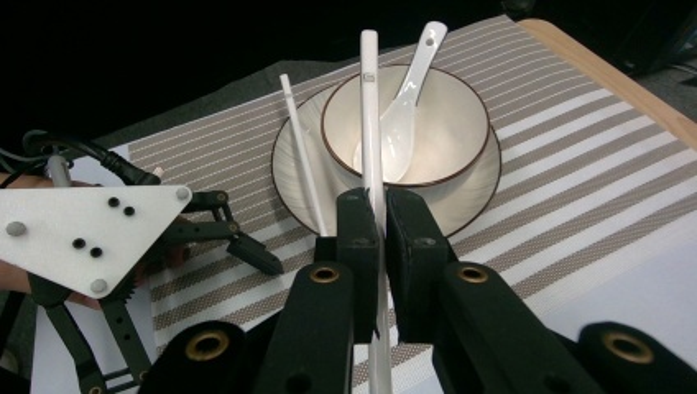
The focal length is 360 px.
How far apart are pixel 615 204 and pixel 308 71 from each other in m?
1.170

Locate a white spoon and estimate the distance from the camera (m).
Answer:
(403, 112), 0.275 m

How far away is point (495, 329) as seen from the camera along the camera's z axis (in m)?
0.056

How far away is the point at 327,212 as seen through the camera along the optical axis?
282 millimetres

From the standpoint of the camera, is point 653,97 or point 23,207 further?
point 653,97

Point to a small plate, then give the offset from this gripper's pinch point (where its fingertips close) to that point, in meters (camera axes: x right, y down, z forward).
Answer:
(477, 192), offset (0.087, -0.010, 0.152)

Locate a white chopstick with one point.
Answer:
(369, 115)

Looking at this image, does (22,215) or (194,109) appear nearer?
(22,215)

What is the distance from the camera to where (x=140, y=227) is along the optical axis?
0.521 feet

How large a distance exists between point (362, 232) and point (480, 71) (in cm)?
34.9

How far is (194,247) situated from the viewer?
287 millimetres

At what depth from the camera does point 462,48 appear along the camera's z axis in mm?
395

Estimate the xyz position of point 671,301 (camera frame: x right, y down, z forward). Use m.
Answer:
(0.213, 0.069, 0.234)

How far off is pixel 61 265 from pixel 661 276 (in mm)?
345

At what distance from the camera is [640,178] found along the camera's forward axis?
0.940ft

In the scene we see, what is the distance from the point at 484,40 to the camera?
401 mm

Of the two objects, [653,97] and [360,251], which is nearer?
[360,251]

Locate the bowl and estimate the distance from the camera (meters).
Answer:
[447, 123], 0.272 meters

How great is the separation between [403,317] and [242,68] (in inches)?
51.91

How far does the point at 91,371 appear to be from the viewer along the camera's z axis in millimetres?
183

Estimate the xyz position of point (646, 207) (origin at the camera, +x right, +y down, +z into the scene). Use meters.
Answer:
(0.229, 0.008, 0.272)
